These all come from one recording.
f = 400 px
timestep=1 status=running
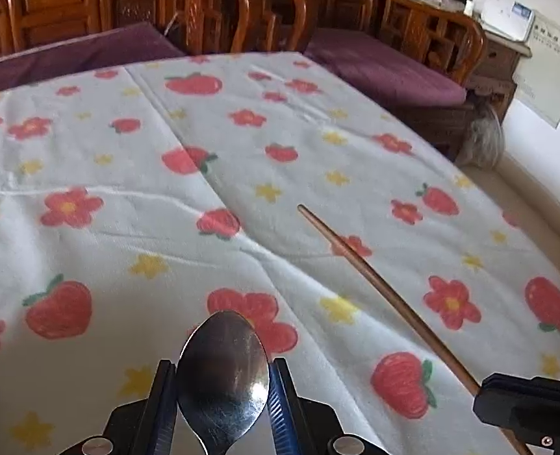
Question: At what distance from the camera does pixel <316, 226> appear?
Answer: 0.343 m

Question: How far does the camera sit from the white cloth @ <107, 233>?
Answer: 0.293 m

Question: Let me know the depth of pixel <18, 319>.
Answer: 0.220 m

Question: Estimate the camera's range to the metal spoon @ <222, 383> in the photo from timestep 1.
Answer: 0.117 m

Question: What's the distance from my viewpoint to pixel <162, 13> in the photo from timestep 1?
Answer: 1.048 m

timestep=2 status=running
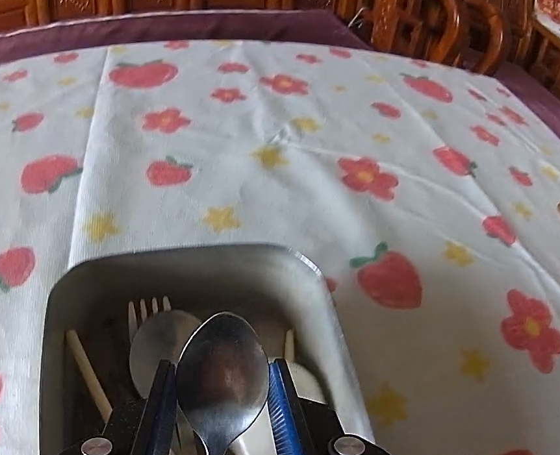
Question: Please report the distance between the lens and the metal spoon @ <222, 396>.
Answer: 0.115 m

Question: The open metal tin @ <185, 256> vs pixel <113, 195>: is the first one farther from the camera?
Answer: No

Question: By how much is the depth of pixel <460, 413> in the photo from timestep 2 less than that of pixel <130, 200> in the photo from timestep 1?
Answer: 0.129 m

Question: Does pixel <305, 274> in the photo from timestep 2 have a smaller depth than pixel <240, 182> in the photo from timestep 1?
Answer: Yes

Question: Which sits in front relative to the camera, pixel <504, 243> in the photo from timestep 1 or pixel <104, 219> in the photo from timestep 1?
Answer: Pixel <104, 219> in the photo from timestep 1

